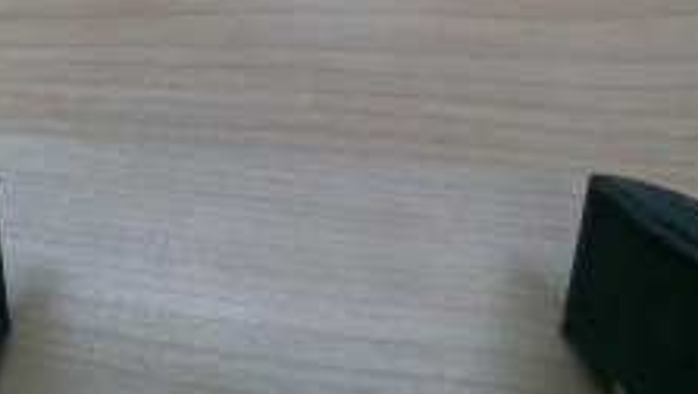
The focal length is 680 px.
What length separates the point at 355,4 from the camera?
122 mm

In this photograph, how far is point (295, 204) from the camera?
0.339 ft

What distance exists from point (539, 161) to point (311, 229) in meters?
0.04

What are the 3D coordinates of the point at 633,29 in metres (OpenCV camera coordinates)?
(0.048, -0.029, 0.127)

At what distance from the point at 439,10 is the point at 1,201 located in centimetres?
8.1

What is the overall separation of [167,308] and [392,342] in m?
0.03

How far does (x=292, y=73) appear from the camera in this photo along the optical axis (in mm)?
114

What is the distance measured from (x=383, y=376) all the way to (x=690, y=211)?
41 mm

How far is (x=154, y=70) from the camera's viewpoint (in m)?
0.11

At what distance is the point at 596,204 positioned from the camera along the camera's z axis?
0.278ft

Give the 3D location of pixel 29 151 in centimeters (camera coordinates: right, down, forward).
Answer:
(-5.0, -0.7, 10.1)

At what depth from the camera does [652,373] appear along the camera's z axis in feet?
0.26

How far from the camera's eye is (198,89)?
11.0 cm

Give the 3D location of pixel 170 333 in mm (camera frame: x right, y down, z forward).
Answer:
(-25, 19, 92)

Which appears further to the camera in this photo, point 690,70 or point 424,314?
point 690,70

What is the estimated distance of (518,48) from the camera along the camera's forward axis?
0.12 meters

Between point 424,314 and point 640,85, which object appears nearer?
point 424,314

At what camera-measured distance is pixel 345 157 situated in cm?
10.8

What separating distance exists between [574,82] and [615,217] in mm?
44

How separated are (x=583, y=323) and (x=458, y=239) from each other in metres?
0.02

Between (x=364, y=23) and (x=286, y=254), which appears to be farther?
(x=364, y=23)
